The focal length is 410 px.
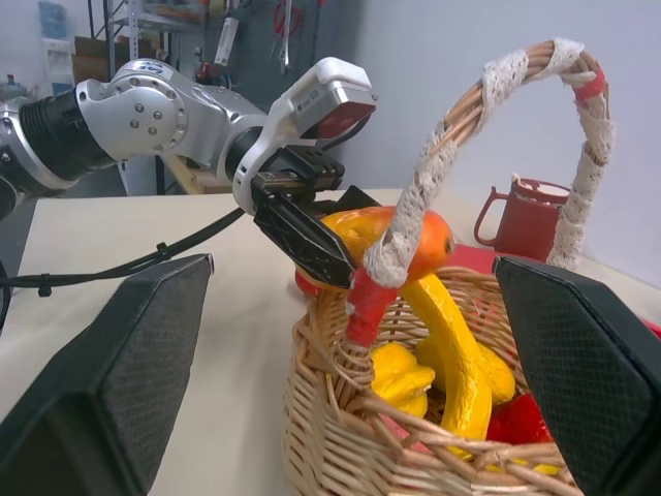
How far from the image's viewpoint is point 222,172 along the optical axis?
0.283m

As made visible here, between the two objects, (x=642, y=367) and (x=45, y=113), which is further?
(x=45, y=113)

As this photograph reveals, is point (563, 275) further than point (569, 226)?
No

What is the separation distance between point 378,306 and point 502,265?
0.072 metres

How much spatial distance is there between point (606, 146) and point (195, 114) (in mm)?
246

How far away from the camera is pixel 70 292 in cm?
39.8

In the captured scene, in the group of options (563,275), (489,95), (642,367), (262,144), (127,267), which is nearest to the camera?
(642,367)

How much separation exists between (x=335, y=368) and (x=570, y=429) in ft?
0.375

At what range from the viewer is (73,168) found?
0.906ft

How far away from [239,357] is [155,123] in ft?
0.647

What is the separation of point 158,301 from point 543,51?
0.183 meters

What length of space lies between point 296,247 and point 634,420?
174 millimetres

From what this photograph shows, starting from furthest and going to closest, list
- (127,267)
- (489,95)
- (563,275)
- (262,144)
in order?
(127,267) > (262,144) > (489,95) > (563,275)

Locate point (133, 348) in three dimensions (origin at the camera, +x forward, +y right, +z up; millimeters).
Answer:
(61, -28, -15)

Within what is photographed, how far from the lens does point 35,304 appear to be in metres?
0.374

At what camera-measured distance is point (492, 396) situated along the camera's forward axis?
0.280 m

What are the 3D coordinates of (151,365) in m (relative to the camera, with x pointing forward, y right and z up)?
(0.066, -0.028, -0.019)

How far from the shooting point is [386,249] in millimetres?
161

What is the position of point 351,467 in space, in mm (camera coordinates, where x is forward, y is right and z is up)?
(182, 14, -99)

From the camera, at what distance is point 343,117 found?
9.19 inches

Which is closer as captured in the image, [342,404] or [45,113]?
[342,404]

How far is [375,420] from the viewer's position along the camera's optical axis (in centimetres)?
17.2

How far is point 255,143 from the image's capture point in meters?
0.252
